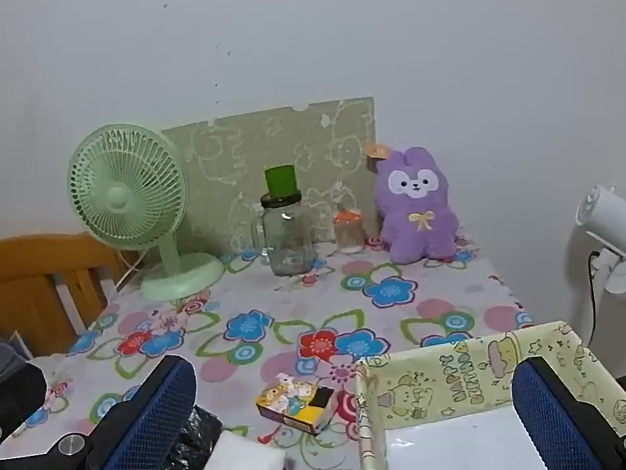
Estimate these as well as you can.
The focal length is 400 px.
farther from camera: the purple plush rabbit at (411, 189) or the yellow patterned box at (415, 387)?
The purple plush rabbit
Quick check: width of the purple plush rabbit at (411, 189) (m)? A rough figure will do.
0.12m
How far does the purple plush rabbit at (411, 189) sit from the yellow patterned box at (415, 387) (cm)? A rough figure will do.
43cm
